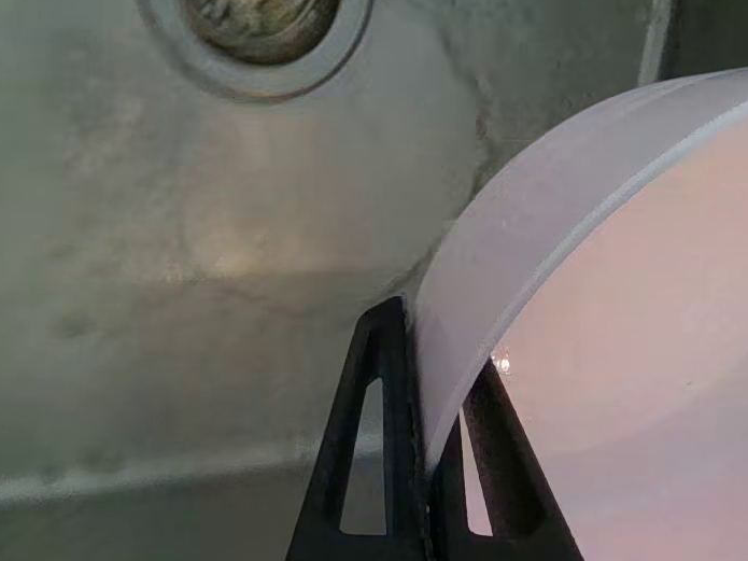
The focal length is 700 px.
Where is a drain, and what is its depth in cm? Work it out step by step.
Location: (258, 19)
Edges: (152, 30), (363, 30)
Span in the image = 363 - 152 = 211 px
Actual span ≈ 10.9 cm
Distance from the camera = focal length × actual span / span in the image = 700 × 10.9 / 211 = 36.2 cm
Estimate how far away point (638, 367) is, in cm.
17.9
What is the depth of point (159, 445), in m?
0.413
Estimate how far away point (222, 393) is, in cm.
41.8
